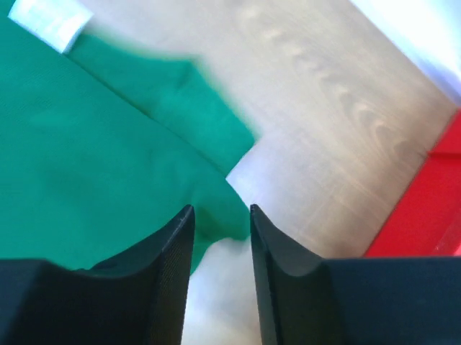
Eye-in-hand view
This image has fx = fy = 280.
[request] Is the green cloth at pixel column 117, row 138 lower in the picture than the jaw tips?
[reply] no
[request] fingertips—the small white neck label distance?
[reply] 6.0 inches
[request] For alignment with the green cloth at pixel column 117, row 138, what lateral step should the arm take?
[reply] 2.6 inches left
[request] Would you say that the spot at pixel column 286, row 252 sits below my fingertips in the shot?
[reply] yes
